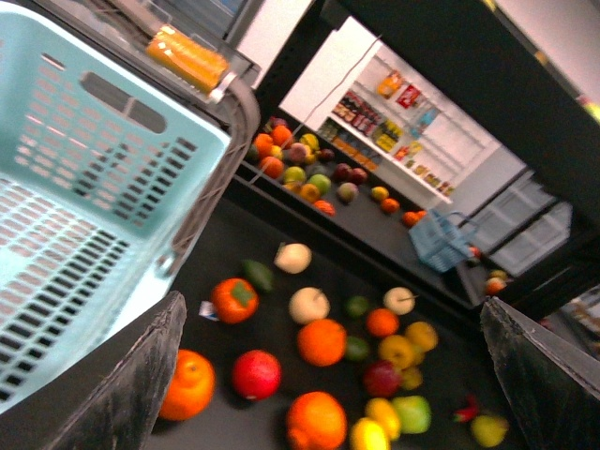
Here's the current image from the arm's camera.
Input: How far into the scene is the spot at (x=337, y=343), counting from the camera?
Output: approx. 30.1 in
Input: From the spot at (x=157, y=201), how far is the teal basket located at (x=83, y=187)?
Output: approx. 3.7 in
